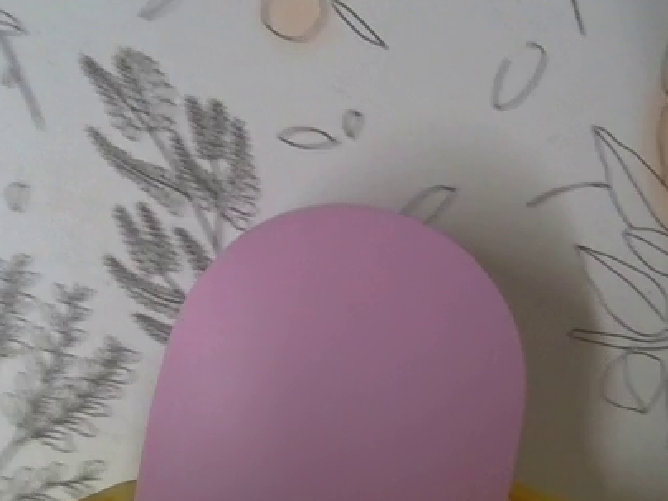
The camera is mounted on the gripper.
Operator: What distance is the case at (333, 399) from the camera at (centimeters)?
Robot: Close to 6.6 centimetres.
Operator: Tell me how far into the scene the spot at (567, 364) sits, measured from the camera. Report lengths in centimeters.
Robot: 9.7 centimetres or so.
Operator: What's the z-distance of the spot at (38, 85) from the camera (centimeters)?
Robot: It's roughly 9.2 centimetres from the lens.
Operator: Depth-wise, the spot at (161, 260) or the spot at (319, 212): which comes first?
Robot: The spot at (319, 212) is in front.
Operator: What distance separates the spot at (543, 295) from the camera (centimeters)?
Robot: 9.6 centimetres, roughly.
